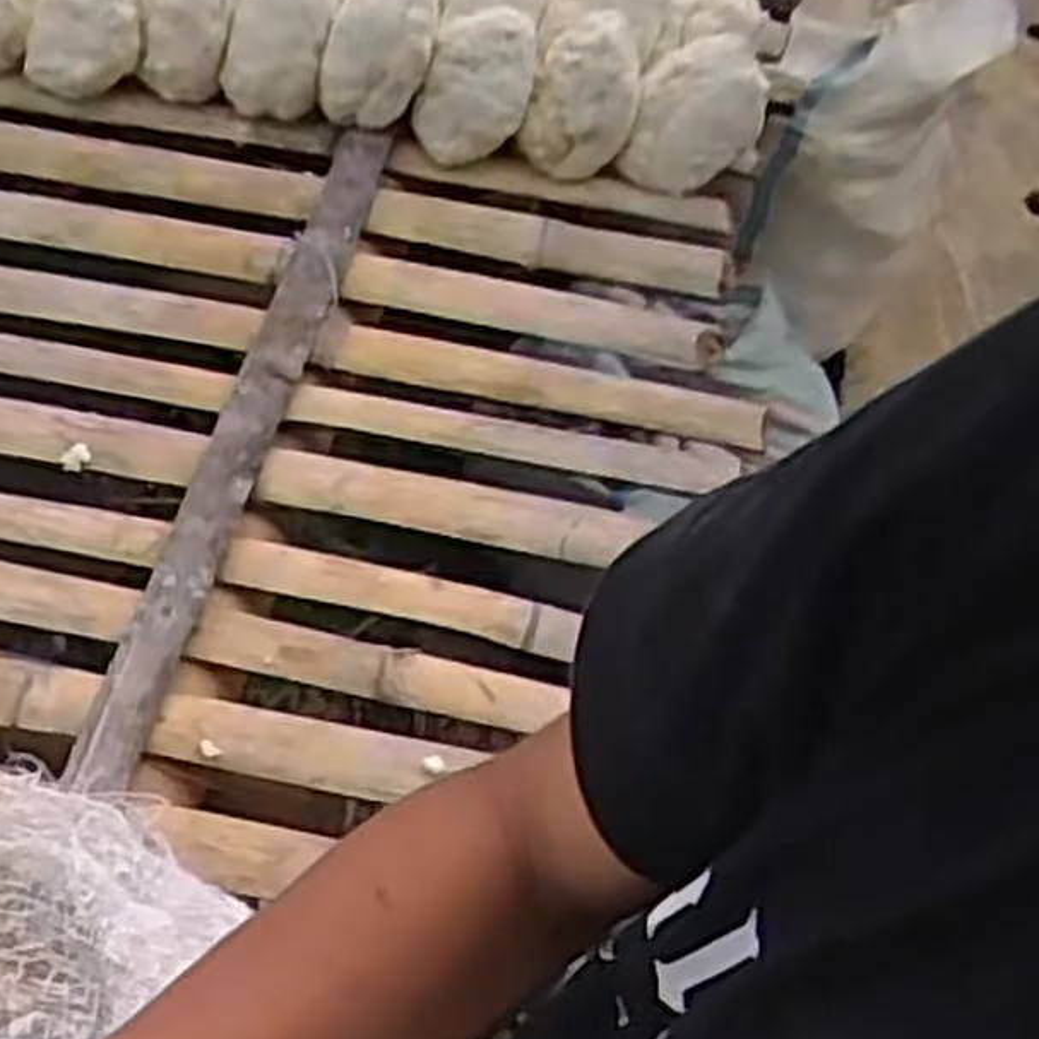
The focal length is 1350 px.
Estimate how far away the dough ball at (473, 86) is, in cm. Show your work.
Opposite edges: (506, 7), (449, 166)
True size ≈ 11.6 cm
Apparent size = √((506 - 449)² + (166 - 7)²) = 169 px
Distance from the camera = focal length · true size / apparent size = 1350 · 11.6 / 169 = 92.7 cm
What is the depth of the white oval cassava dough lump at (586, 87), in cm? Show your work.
Opposite edges: (612, 10), (560, 182)
True size ≈ 12.3 cm
Apparent size = √((612 - 560)² + (182 - 10)²) = 180 px
Distance from the camera = focal length · true size / apparent size = 1350 · 12.3 / 180 = 92.2 cm
